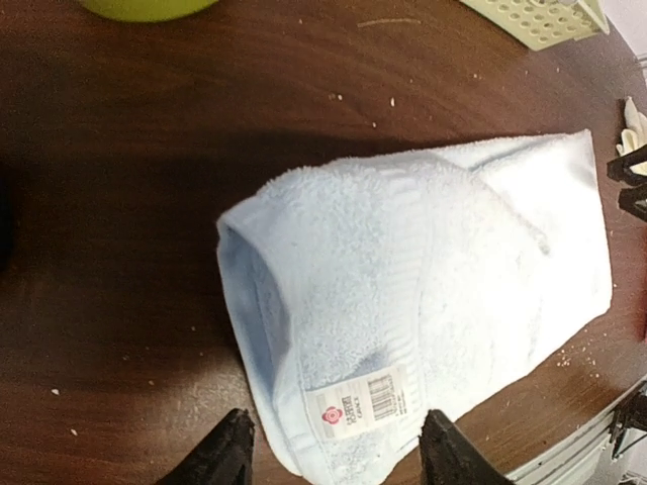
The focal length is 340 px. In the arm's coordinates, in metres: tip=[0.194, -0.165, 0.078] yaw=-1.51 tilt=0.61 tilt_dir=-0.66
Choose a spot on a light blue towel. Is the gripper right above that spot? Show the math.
Light blue towel: pixel (398, 285)
Spot straight below the gripper: (288, 380)
Offset right in the picture ≈ 0.051 m
Offset up in the picture ≈ 0.039 m
Picture right, in the arm's axes = (cos(yaw), sin(yaw)) = (cos(-1.51), sin(-1.51)) = (0.061, -0.998)
Picture up, in the arm's axes = (-sin(yaw), cos(yaw)) = (0.998, 0.061)
Move = offset right × picture right + offset up × picture up = 0.051 × (0.061, -0.998) + 0.039 × (0.998, 0.061) = (0.042, -0.049) m
New position = tip + move = (0.194, -0.165) + (0.042, -0.049) = (0.236, -0.214) m
Distance to move = √(0.042² + (-0.049)²) = 0.065 m
Lined up (within 0.02 m)? 0.065 ≥ 0.02, so no
